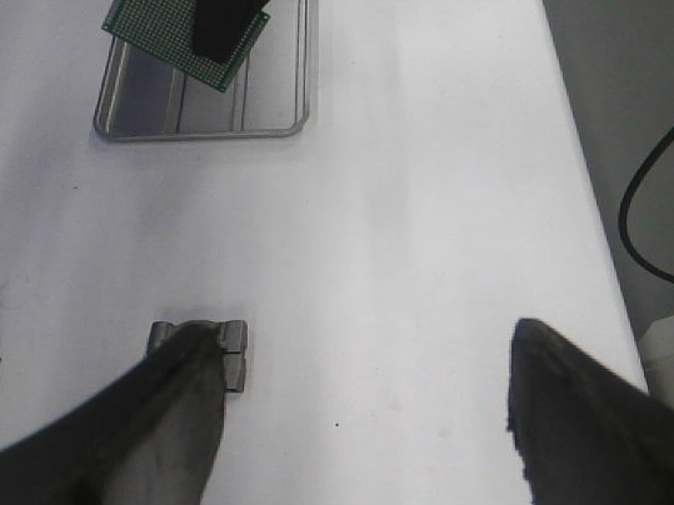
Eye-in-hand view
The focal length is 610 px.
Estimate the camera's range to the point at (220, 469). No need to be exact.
Maybe 13 in.
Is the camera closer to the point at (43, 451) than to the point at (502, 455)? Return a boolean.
true
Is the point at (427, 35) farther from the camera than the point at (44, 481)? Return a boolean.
true
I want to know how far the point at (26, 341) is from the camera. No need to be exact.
The depth is 14 in.
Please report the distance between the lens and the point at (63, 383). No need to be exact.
Approximately 14 in.
